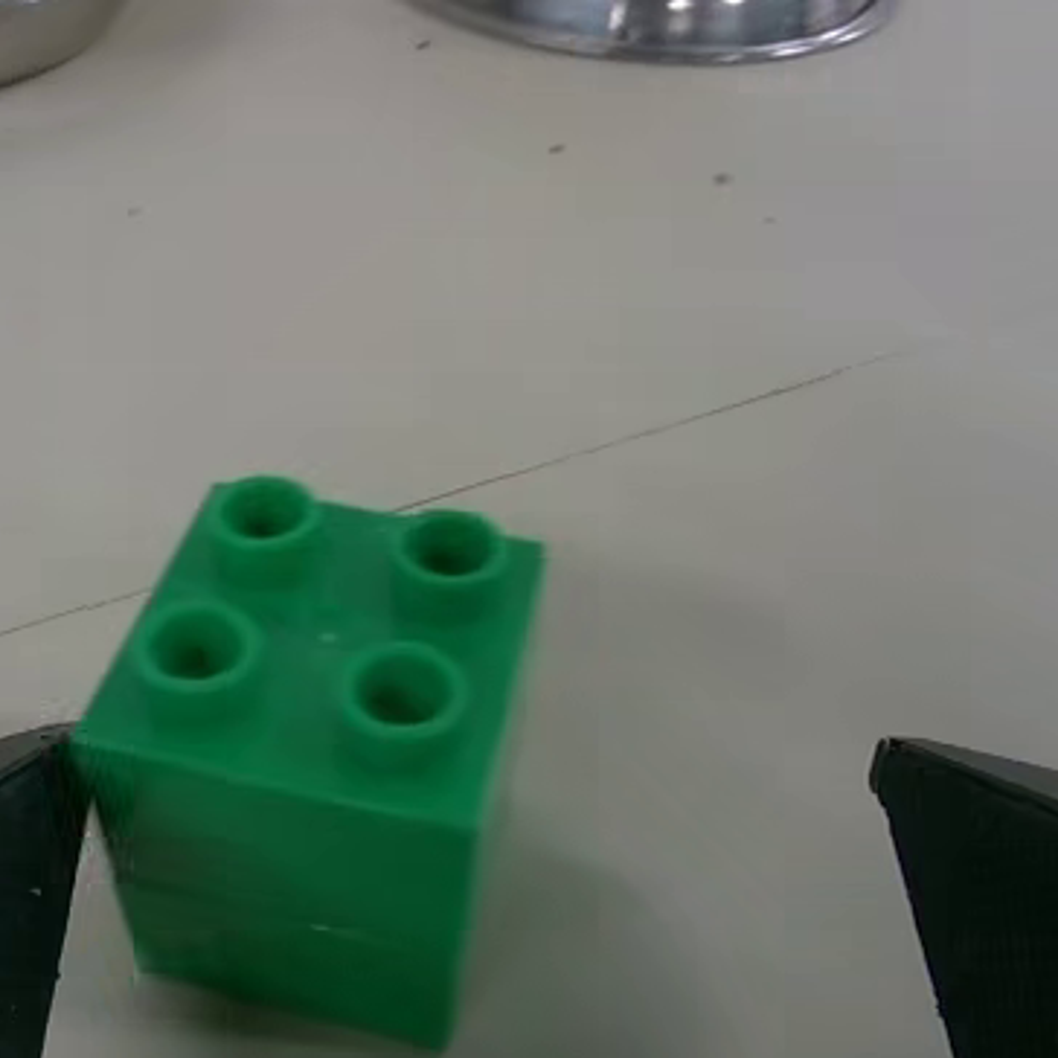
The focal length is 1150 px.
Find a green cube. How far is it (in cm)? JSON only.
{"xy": [312, 751], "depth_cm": 9.3}
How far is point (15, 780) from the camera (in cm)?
8.3
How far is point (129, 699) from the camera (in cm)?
9.6
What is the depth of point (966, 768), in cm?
8.8
